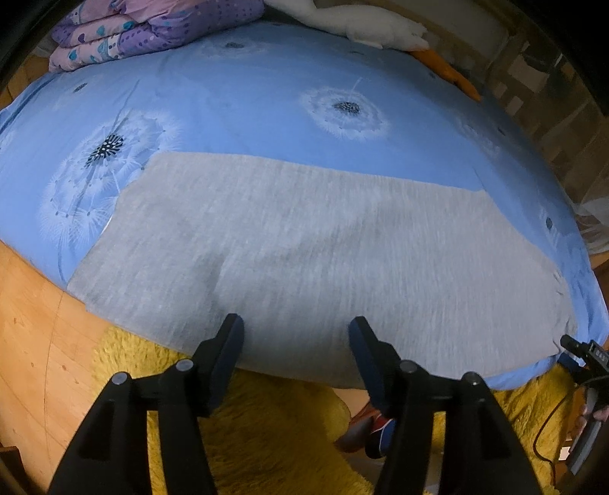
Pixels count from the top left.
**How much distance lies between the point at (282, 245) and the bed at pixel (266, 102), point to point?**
20.4 cm

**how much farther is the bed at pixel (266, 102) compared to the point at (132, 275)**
12.4 cm

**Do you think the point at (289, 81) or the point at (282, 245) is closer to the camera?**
the point at (282, 245)

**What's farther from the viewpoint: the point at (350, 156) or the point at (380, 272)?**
the point at (350, 156)

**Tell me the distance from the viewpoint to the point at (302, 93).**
25.9 cm

